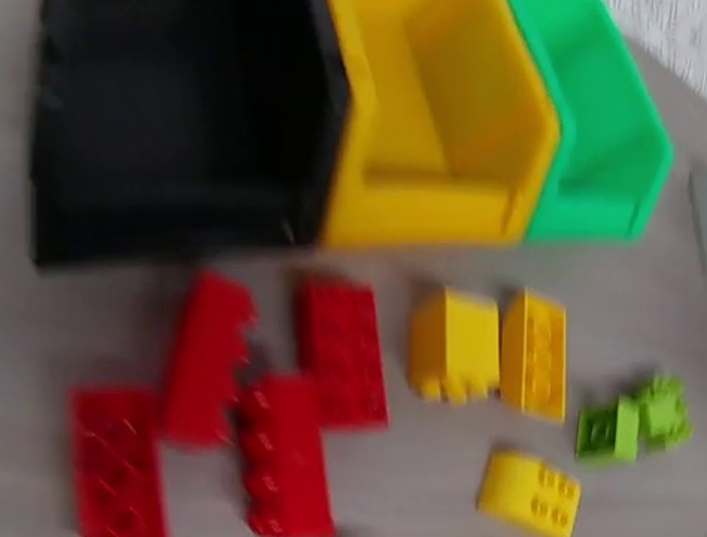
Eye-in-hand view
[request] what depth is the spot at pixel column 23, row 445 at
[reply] 20.4 cm
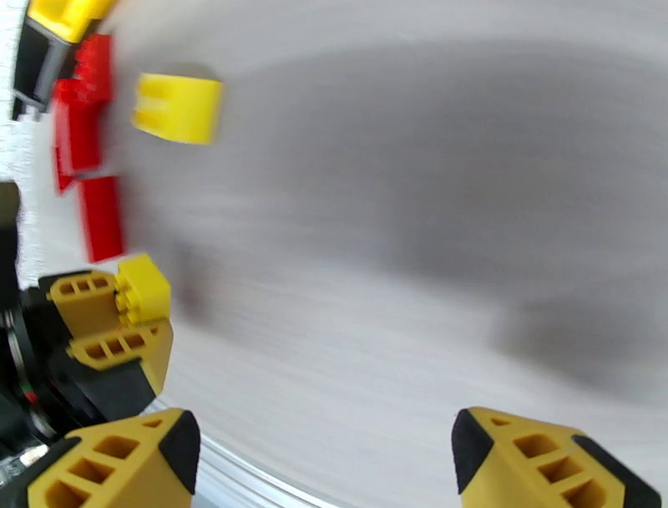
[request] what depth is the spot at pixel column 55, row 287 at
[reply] 14.8 cm
